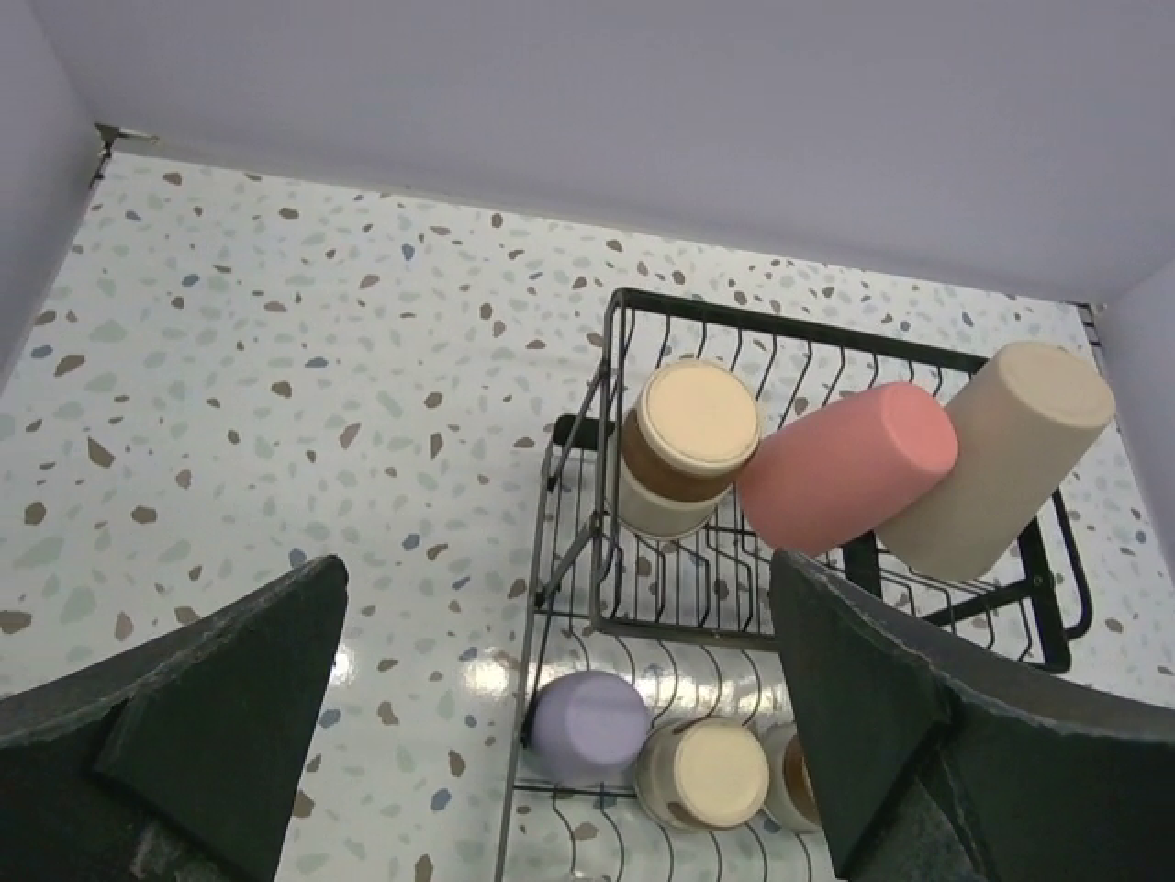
> Answer true or false: the lavender cup located at (x=590, y=717) is to the left of the tan cup located at (x=1025, y=418).
true
> From the camera's view, a person staring at the tan cup located at (x=1025, y=418) hears 'look at the lavender cup located at (x=590, y=717)'. Which way do they turn, right or left?
left
